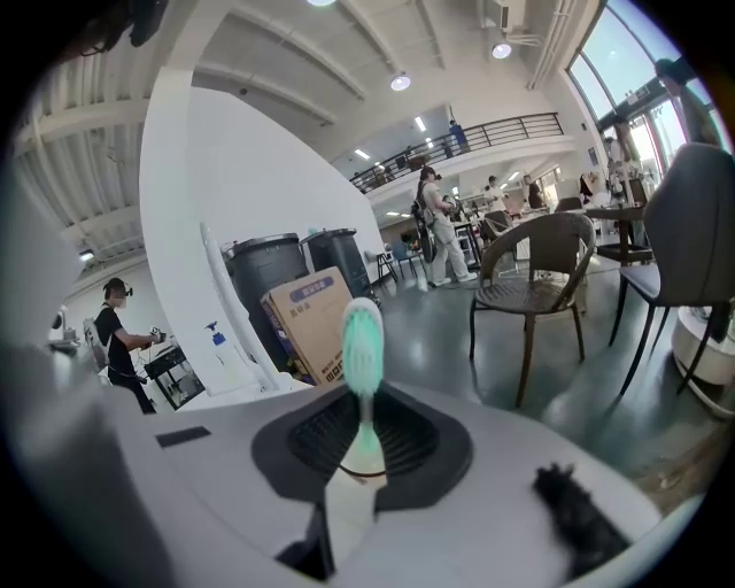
point (322, 175) camera distance: 2.58m
deeper of point (248, 368) and point (516, 270): point (516, 270)
distance from camera to point (494, 351): 0.86m
front-most of point (325, 216), point (397, 173): point (325, 216)
point (516, 270) / point (322, 175) distance: 3.34m
